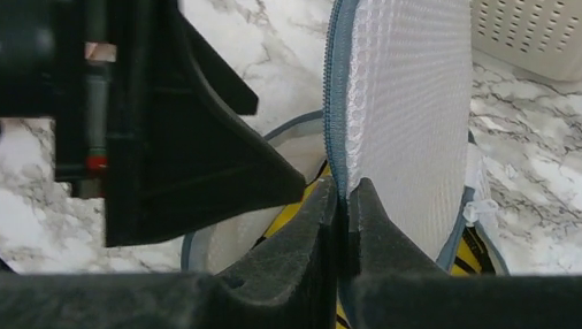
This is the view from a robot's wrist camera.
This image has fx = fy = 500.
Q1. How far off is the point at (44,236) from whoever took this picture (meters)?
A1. 0.429 m.

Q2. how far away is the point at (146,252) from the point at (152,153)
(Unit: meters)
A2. 0.231 m.

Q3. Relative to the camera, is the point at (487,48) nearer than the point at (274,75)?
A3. Yes.

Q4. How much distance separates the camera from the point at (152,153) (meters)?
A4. 0.188 m.

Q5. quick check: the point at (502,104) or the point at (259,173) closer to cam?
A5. The point at (259,173).

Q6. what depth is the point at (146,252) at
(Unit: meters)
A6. 0.401 m.

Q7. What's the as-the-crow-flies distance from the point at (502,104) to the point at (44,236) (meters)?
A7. 0.368 m.

